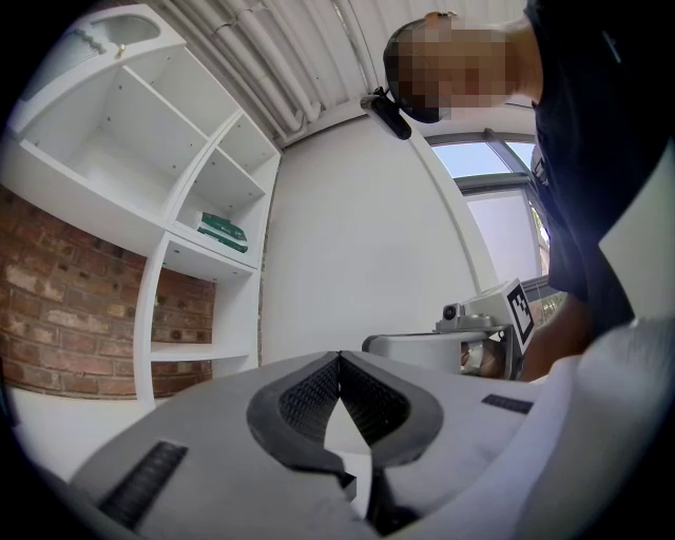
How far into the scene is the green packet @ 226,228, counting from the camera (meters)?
0.426

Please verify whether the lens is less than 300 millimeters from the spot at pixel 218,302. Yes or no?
No.

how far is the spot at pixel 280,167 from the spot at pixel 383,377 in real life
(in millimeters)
1785

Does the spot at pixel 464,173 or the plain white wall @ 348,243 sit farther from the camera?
spot at pixel 464,173

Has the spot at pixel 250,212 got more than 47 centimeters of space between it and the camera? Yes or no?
Yes.

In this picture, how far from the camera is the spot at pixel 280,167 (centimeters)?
136.5

